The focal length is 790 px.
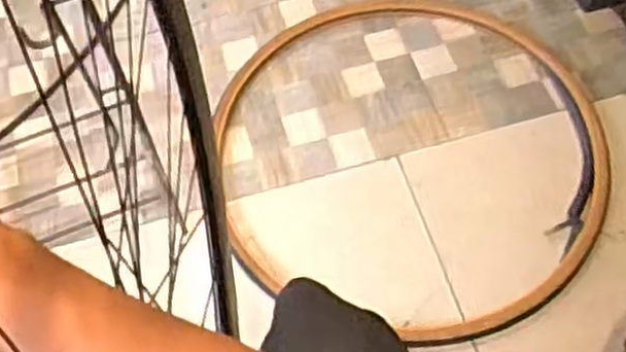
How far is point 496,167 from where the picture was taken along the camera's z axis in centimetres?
133.0

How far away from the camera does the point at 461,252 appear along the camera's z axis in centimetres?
124.2

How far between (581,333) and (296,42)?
69.4cm

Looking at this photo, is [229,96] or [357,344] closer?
[357,344]

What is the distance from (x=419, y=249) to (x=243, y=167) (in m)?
0.328

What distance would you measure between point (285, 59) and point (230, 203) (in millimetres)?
296

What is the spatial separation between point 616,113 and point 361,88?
43.2 cm

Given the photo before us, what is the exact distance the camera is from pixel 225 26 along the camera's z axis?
58.24 inches

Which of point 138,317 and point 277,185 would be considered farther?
point 277,185

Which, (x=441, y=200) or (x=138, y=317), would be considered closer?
(x=138, y=317)

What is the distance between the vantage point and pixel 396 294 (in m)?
1.245

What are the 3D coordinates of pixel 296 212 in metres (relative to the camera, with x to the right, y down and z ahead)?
(-0.029, 0.060, 1.325)

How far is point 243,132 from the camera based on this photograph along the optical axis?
4.498ft

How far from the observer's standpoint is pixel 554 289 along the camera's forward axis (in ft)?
3.919

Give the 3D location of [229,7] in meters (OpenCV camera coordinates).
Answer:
(-0.163, -0.327, 1.509)

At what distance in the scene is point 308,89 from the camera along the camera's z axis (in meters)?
1.415

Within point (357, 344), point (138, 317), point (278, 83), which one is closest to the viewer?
point (138, 317)

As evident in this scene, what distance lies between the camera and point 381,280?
1.263m

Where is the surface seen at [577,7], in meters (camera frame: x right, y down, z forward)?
(0.506, -0.323, 1.508)

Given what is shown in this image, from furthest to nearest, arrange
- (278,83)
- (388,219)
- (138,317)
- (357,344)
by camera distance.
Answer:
(278,83), (388,219), (357,344), (138,317)

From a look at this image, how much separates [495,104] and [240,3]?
1.716 feet

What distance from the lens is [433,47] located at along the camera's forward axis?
1467 millimetres

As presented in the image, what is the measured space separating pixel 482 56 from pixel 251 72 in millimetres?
429
